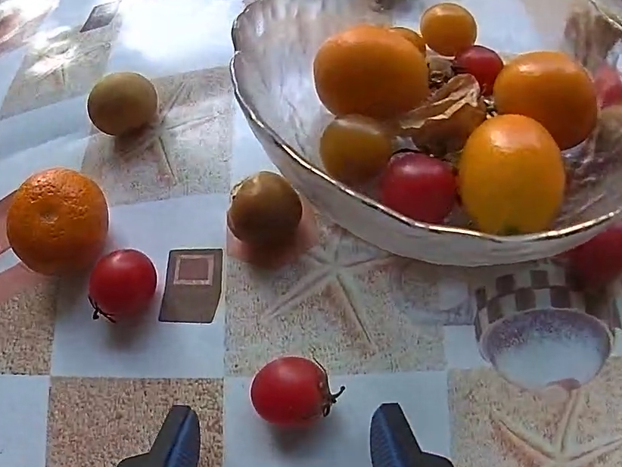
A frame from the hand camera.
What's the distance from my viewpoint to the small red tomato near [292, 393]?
11.7 cm
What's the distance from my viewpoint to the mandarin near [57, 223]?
13.4 cm
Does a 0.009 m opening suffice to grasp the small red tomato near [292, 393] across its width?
Nope
